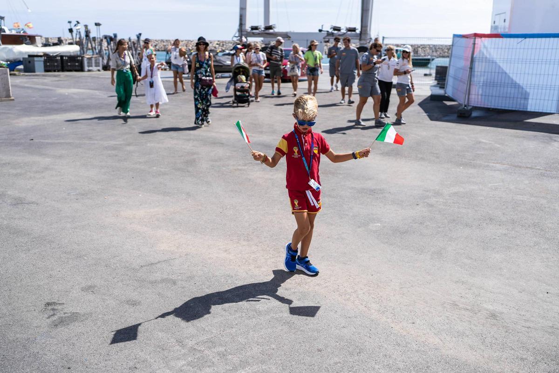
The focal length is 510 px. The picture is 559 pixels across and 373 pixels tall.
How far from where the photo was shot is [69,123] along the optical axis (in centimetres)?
1293

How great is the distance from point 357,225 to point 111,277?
2.90m

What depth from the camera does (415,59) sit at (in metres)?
27.4

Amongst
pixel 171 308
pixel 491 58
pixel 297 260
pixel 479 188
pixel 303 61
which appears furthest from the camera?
pixel 303 61

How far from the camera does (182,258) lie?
17.1ft

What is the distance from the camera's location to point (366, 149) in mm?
4543

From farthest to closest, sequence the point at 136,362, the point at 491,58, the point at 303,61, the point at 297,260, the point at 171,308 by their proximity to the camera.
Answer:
the point at 303,61, the point at 491,58, the point at 297,260, the point at 171,308, the point at 136,362

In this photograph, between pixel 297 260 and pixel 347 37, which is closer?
pixel 297 260

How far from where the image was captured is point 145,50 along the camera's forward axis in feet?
56.0

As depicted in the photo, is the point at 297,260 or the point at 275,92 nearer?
the point at 297,260

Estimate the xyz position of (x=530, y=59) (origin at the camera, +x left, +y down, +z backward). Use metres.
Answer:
(-6.68, -3.36, -13.66)

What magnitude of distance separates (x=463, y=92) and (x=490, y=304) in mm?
11964

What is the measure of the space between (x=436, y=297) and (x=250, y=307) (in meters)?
1.62

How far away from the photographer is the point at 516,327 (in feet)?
13.2

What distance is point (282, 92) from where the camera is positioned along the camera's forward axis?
787 inches

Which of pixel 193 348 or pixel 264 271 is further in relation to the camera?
pixel 264 271

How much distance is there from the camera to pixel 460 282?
4.79m

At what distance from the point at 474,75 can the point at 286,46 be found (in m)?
67.0

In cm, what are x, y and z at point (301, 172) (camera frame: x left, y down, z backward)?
(-20, -13, -464)

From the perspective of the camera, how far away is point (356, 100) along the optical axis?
17719mm

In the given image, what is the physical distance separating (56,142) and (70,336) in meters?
7.74

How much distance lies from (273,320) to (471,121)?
441 inches

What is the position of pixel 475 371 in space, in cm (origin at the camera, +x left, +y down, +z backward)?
(-133, 125, -347)
